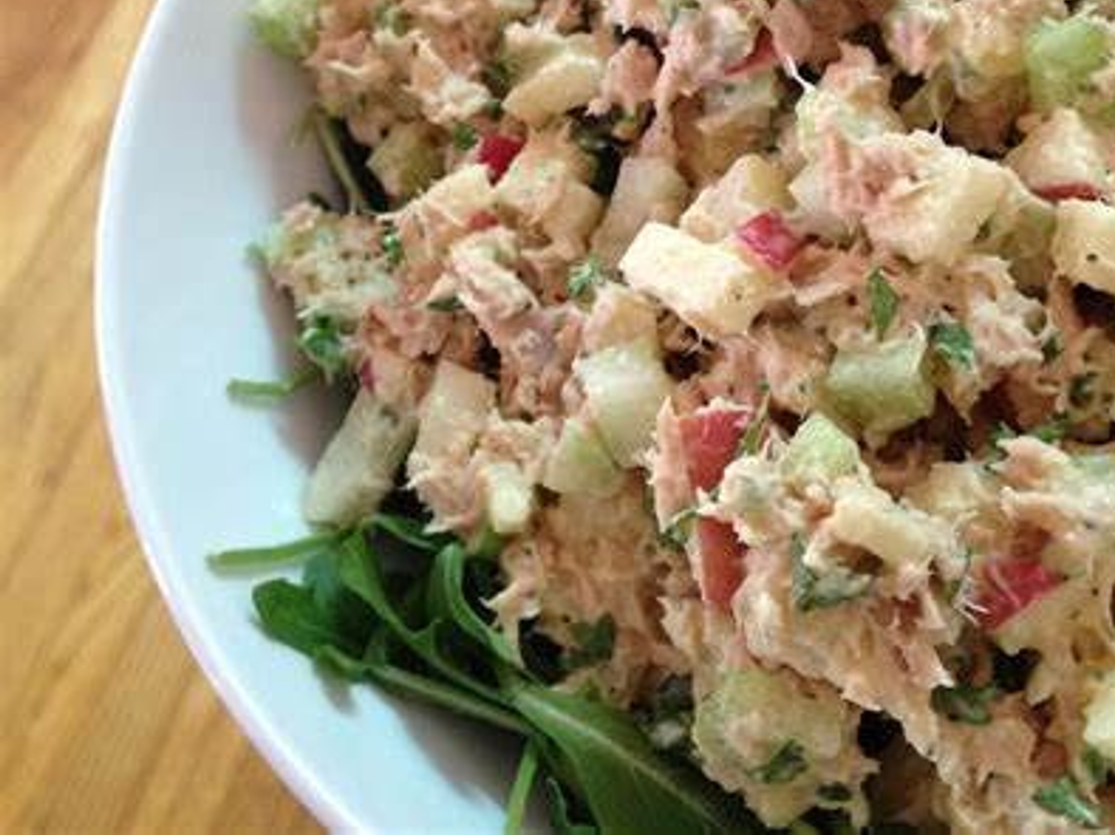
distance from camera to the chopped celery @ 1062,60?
35.9 cm
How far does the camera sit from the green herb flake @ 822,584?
32.5 cm
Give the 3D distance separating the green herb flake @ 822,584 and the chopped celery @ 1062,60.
8.5 cm
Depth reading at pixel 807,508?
32.9 cm
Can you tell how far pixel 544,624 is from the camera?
36.4 cm
